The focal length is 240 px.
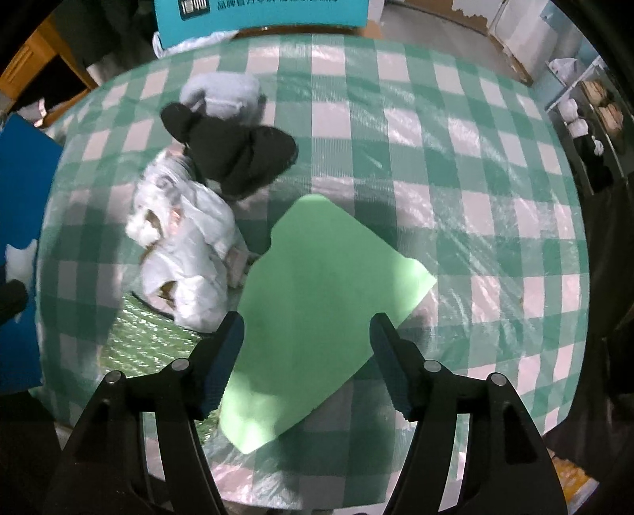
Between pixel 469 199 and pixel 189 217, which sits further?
pixel 469 199

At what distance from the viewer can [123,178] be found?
0.163 m

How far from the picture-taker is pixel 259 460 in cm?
11.6

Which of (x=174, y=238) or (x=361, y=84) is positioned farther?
(x=361, y=84)

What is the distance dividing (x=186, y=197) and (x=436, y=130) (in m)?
0.197

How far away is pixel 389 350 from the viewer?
0.286 ft

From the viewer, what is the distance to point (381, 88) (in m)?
0.168

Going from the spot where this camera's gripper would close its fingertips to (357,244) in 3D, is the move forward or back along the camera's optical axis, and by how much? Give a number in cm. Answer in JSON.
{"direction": "forward", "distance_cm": 3.0}

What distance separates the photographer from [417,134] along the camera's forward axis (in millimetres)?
166

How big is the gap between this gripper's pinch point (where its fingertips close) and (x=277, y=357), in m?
0.035

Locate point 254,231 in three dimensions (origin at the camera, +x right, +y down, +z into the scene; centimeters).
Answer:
(-3.5, -1.6, 16.1)

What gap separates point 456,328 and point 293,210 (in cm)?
14.3

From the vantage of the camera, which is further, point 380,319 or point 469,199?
point 469,199

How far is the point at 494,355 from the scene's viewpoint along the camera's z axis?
0.136 metres

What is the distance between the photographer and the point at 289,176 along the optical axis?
16.7 centimetres

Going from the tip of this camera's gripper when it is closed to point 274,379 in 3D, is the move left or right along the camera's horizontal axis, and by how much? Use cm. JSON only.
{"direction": "left", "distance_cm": 2.1}

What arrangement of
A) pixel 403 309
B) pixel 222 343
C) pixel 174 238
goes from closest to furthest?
pixel 222 343
pixel 174 238
pixel 403 309

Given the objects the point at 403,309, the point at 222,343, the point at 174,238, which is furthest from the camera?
the point at 403,309

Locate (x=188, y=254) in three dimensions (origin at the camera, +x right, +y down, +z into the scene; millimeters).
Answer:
(-60, -1, 113)

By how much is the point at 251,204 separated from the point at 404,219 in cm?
10.7

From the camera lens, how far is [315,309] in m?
0.149

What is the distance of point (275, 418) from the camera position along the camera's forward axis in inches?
5.09

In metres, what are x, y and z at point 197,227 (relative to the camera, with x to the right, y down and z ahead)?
(-0.060, -0.016, 0.124)

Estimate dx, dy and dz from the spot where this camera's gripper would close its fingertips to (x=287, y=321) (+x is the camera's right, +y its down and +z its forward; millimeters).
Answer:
(-13, 4, 19)

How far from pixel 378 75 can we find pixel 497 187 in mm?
143

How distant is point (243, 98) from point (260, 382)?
18.3 centimetres
